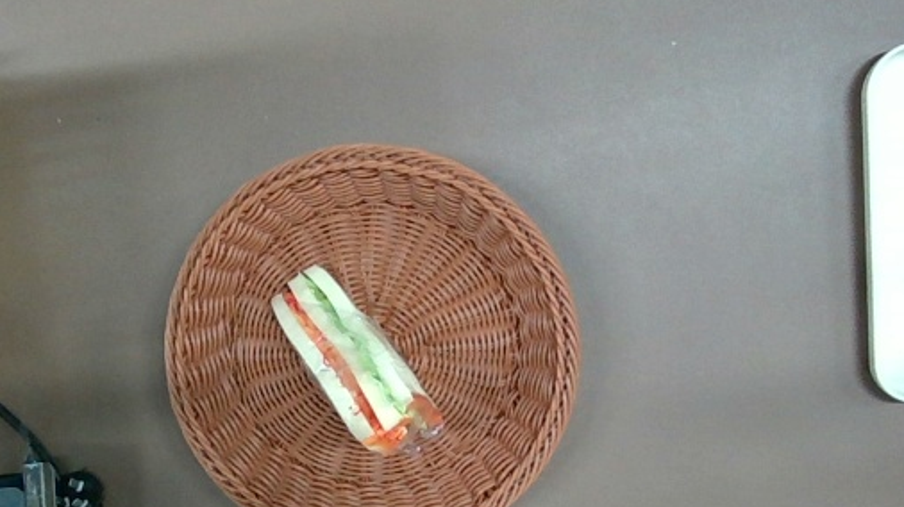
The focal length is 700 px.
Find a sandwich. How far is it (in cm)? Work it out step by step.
Position in the image: (351, 357)
Edges: (320, 385), (386, 340)
Size in the image = √((386 − 320)² + (385 − 340)²) = 80 px
True size ≈ 5.2 cm
Depth = focal length × true size ÷ size in the image = 700 × 5.2 ÷ 80 = 45.5 cm
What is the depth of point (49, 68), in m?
0.52
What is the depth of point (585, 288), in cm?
53.2
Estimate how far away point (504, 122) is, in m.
0.52
